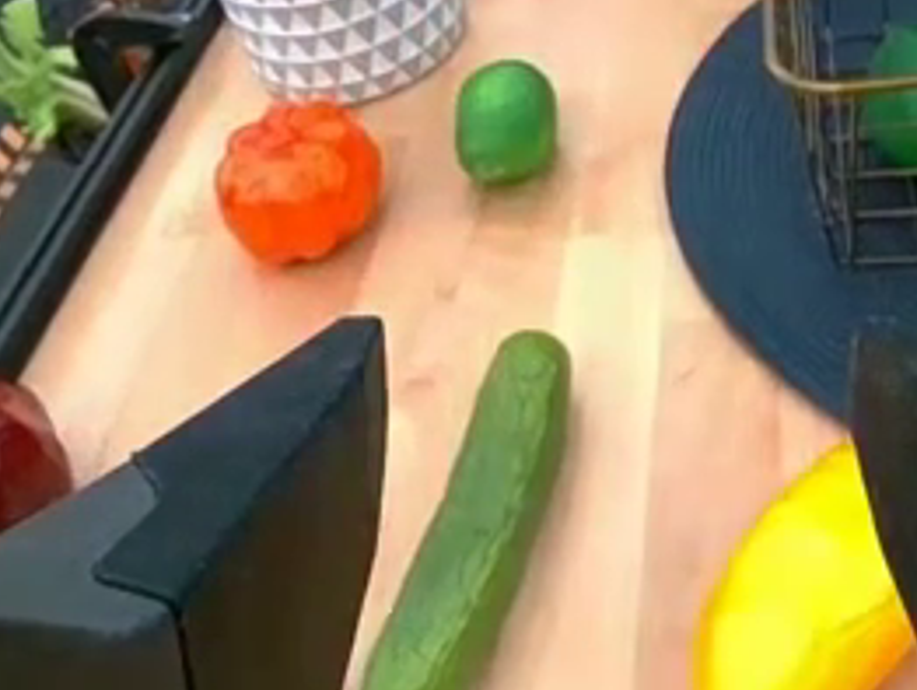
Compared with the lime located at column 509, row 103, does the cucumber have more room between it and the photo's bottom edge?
No
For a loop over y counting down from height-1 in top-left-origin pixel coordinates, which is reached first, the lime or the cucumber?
The cucumber
